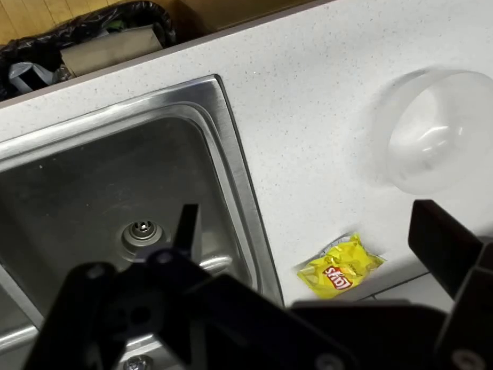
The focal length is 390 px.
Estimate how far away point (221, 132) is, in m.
0.578
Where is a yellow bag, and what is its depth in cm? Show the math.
Position in the image: (340, 265)
Edges: (311, 290), (365, 249)
Size in the image = √((365 - 311)² + (290 - 249)²) = 68 px
Actual size ≈ 13.1 cm
Distance from the camera = focal length × actual size / size in the image = 390 × 13.1 / 68 = 75.1 cm
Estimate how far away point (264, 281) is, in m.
0.752
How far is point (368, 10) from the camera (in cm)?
54.8
